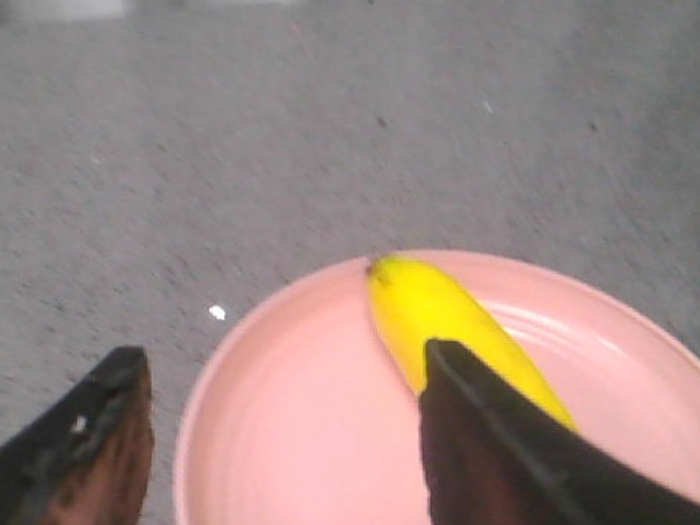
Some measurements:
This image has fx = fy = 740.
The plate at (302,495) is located 6.7 inches from the end effector's fingertips.
